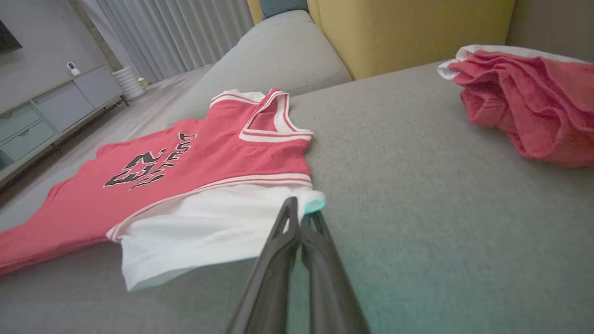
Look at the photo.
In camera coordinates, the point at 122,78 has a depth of 278.5 cm.
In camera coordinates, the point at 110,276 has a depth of 20.0 cm.
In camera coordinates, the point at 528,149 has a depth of 15.4 cm.
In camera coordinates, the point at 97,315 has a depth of 17.8 cm.
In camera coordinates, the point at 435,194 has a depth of 17.3 cm.
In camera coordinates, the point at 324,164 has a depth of 22.5 cm.
